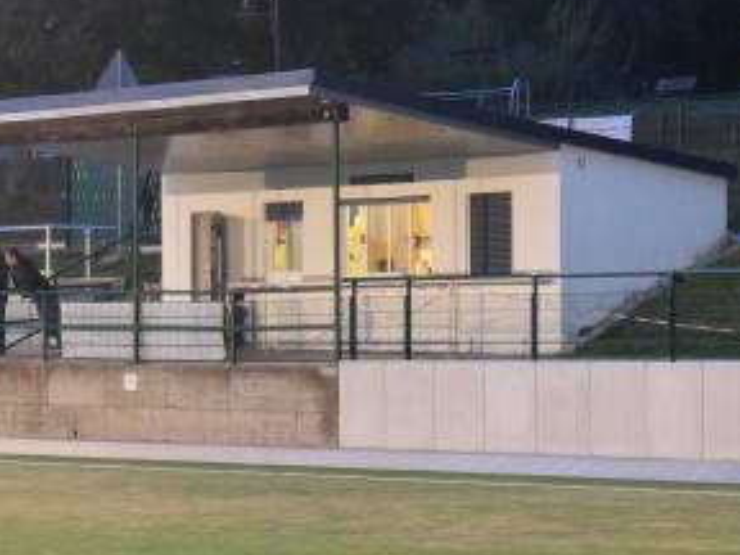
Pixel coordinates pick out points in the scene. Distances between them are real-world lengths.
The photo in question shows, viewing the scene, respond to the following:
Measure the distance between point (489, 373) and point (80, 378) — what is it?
7.33 meters

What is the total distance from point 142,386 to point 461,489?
1116 cm

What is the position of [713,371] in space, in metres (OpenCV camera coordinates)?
(3.82, 1.04, 29.29)

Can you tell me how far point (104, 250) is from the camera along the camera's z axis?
46.0 metres

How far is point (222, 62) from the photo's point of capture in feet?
196

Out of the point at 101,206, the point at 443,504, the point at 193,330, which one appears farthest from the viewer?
the point at 101,206

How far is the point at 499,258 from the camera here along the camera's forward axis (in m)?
37.8

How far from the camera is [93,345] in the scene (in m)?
38.0

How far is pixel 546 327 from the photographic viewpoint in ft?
114

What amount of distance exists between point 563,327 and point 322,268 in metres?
6.51

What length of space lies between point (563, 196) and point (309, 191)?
487cm

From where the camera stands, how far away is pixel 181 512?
884 inches

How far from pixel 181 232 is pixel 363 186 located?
13.0ft

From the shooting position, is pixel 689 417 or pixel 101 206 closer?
pixel 689 417

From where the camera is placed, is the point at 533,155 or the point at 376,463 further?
the point at 533,155

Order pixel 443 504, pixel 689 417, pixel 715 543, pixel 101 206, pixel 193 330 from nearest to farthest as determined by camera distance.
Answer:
pixel 715 543, pixel 443 504, pixel 689 417, pixel 193 330, pixel 101 206

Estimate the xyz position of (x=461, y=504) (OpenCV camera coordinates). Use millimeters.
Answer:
(799, 1992, 22984)

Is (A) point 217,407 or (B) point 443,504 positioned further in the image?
(A) point 217,407

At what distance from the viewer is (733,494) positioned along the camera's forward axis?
24146 millimetres

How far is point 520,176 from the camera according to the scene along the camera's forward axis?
37538 mm

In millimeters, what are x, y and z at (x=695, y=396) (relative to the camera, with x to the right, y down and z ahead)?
(3638, 1337, 29412)

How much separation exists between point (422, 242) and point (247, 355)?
3541 millimetres

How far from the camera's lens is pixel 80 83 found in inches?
2289
